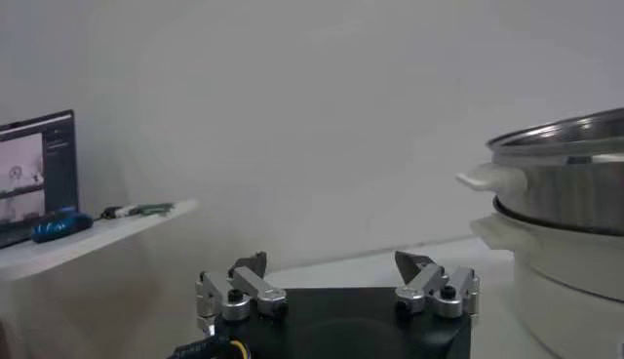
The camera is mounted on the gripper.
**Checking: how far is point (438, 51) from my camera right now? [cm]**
63.2 centimeters

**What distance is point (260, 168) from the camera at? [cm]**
72.9 centimeters

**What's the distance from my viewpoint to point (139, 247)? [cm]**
80.7 centimeters

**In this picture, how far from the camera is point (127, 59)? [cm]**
74.3 centimeters

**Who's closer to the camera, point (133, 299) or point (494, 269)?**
Point (494, 269)

